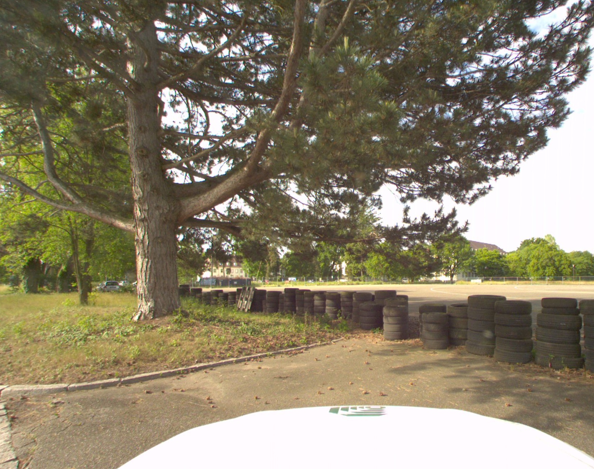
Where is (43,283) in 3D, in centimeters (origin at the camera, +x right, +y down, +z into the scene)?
(-2558, 525, 4027)

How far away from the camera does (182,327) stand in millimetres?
8361

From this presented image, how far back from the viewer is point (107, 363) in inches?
236

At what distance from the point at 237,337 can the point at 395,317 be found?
3707 millimetres

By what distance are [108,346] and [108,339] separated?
2.00 ft

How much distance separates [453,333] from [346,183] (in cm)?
443

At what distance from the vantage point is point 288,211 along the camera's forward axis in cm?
838

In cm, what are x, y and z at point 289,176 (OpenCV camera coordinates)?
(-5, -63, 407)

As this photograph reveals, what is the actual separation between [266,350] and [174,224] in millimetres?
4576

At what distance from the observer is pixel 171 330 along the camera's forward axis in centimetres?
802

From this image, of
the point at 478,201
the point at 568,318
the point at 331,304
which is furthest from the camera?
the point at 331,304

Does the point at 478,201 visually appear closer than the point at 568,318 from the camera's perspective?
No

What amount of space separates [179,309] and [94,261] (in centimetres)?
1547

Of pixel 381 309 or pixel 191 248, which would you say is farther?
pixel 191 248

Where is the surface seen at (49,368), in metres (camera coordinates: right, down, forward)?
(-3.72, 2.06, 5.83)

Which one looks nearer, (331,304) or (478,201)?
(478,201)

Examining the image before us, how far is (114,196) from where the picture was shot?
14.8m

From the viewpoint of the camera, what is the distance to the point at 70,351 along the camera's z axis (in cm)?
613

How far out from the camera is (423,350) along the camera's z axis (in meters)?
6.77

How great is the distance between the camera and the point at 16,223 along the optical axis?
706 inches

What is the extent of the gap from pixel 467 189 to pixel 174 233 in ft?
25.2

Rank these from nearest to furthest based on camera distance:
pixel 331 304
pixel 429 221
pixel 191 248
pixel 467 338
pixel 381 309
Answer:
pixel 467 338 → pixel 381 309 → pixel 429 221 → pixel 331 304 → pixel 191 248

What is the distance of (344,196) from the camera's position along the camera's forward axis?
4.73m
